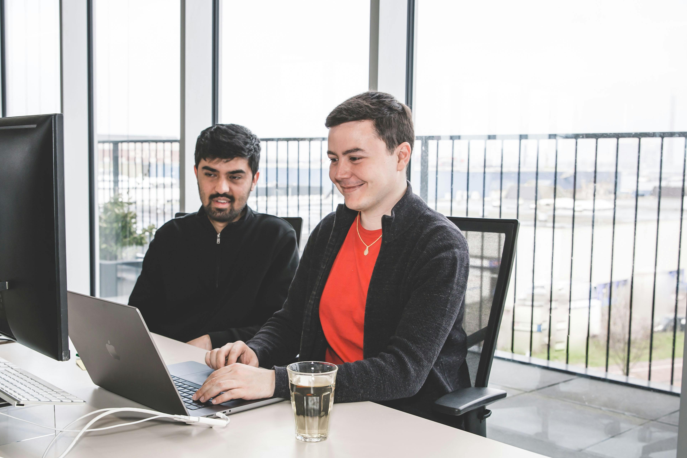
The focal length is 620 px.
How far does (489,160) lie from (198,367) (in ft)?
4.36

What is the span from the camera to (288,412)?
1.13 meters

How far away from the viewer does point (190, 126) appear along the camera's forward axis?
3139 millimetres

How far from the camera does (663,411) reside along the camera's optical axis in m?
1.95

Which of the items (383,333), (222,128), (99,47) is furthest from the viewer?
(99,47)

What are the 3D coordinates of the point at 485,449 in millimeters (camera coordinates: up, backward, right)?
(-344, -971, 221)

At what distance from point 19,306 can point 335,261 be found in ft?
2.48

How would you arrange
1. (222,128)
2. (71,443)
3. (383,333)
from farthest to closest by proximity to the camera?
(222,128) > (383,333) > (71,443)

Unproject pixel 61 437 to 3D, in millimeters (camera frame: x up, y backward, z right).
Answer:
(-342, -1025, -463)

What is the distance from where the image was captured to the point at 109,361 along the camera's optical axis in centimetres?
114

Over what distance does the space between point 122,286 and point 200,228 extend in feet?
6.59

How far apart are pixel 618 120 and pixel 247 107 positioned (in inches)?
70.8

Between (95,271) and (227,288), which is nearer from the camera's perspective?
(227,288)

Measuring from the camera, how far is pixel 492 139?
221cm

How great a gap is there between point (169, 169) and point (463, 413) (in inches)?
105

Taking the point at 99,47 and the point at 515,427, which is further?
the point at 99,47

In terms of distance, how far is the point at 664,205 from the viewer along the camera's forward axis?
185cm

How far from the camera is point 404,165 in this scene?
1.57 meters

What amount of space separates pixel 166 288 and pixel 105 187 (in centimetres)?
203

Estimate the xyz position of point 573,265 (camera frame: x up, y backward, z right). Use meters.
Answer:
(-0.13, -2.14, 0.80)

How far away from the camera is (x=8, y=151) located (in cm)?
104

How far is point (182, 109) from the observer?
10.2ft
